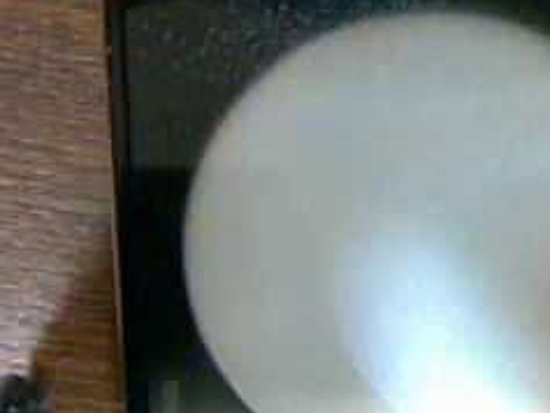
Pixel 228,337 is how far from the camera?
~3.6 inches

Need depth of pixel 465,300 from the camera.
~3.3 inches

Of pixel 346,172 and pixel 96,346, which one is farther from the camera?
Pixel 96,346

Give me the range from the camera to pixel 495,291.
~3.3 inches

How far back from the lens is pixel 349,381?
~3.5 inches

